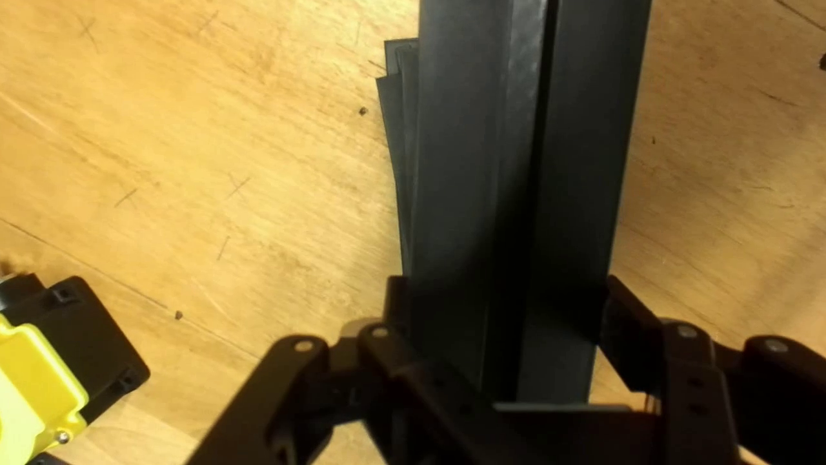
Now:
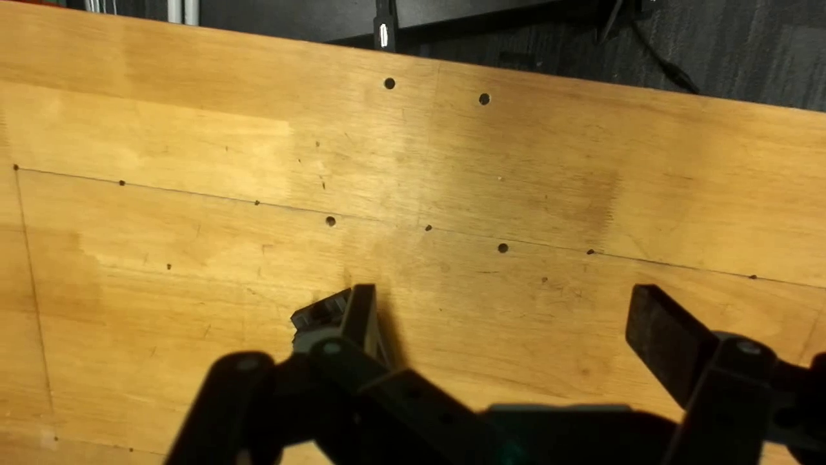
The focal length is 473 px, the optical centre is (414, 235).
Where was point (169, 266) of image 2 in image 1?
out of view
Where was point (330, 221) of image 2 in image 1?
out of view
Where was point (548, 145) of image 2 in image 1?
out of view
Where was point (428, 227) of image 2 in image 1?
out of view
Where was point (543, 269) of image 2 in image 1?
out of view
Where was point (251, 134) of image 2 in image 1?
out of view
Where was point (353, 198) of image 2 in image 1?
out of view
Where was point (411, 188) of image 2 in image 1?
out of view
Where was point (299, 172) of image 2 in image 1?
out of view
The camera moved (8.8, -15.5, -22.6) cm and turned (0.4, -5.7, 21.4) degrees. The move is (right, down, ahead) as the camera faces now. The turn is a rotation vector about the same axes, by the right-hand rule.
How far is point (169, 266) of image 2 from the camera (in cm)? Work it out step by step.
Same point in image 1: out of view, so can't triangulate
Depth ≈ 46.2 cm
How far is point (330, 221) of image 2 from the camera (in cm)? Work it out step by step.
Same point in image 1: out of view, so can't triangulate
Depth ≈ 43.5 cm
